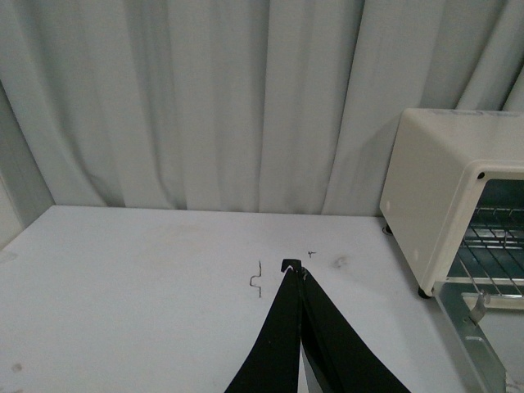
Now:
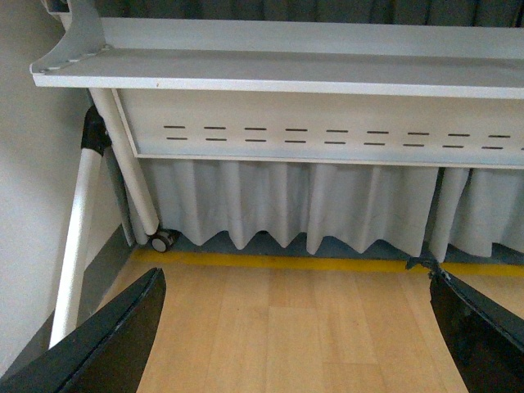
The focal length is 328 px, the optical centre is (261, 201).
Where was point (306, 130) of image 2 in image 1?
hidden
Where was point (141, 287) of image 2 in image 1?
on the gripper
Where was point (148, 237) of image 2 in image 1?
hidden
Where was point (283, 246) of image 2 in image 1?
hidden
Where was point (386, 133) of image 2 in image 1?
hidden
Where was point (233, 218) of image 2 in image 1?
hidden
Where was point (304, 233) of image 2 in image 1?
hidden
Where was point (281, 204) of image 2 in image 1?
hidden
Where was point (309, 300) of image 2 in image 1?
hidden
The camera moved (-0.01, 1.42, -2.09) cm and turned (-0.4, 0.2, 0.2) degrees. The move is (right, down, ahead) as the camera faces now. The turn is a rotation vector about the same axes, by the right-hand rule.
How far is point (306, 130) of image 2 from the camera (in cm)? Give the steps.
In image 1: hidden, so can't triangulate
Depth ≈ 73.2 cm
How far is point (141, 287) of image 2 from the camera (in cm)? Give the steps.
In image 1: it moves with the camera, so can't triangulate
Depth ≈ 8.6 cm
